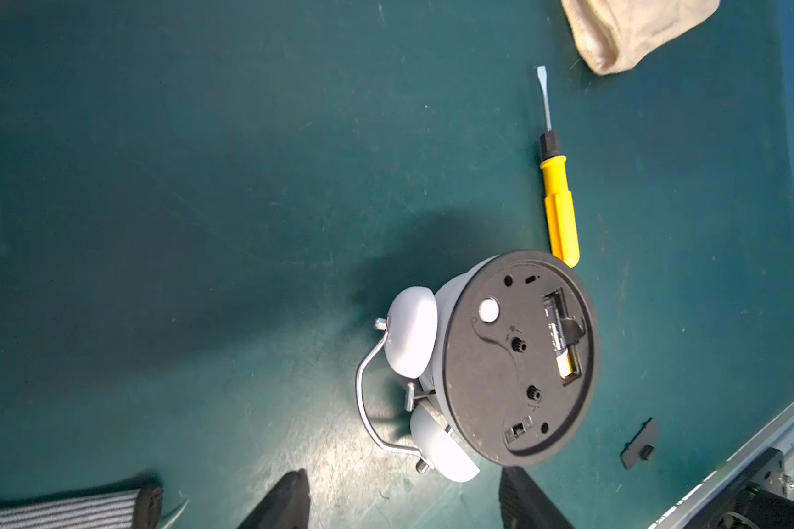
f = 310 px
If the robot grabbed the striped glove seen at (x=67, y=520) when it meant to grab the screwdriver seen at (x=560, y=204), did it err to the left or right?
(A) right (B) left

(B)

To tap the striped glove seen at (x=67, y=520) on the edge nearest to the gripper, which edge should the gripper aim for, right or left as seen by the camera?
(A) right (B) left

(A)

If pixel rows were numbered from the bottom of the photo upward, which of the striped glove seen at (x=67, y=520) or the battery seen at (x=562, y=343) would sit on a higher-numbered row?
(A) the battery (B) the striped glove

(A)

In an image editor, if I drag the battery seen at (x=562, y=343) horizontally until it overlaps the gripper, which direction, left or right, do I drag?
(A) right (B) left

(B)

